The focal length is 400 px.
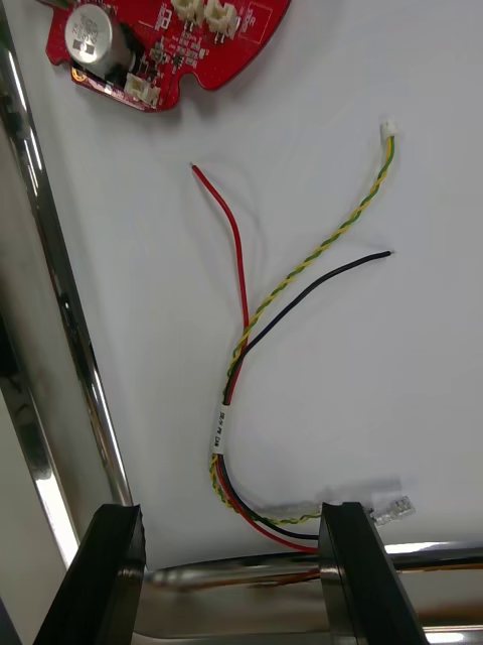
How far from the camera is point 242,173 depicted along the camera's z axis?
0.465 ft

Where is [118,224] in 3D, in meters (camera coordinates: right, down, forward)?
(-0.044, -0.037, 0.151)

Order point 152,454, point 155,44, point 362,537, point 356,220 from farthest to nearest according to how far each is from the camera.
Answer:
point 152,454 → point 356,220 → point 155,44 → point 362,537

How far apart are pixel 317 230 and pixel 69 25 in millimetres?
99

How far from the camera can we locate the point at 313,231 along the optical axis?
146mm

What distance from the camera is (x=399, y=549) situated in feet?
0.599

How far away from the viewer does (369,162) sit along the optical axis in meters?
0.137

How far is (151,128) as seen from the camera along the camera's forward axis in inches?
5.50

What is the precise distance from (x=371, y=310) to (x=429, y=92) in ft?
0.250

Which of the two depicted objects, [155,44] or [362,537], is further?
[155,44]

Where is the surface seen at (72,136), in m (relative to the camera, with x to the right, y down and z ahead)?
(-0.058, -0.067, 0.143)

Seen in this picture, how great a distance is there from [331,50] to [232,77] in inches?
1.41

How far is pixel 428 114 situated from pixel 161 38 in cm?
9.0

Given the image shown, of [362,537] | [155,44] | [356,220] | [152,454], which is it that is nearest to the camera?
[362,537]

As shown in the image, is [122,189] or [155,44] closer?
[155,44]

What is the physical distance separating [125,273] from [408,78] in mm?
120

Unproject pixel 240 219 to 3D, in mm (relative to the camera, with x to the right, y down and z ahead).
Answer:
(3, -38, 146)

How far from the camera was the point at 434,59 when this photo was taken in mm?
127

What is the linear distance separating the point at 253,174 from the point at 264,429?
0.339ft

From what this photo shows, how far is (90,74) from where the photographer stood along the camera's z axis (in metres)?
0.126

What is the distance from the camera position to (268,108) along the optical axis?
135 mm

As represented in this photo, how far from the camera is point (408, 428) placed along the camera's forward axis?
0.166m

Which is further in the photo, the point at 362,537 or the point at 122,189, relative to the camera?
the point at 122,189
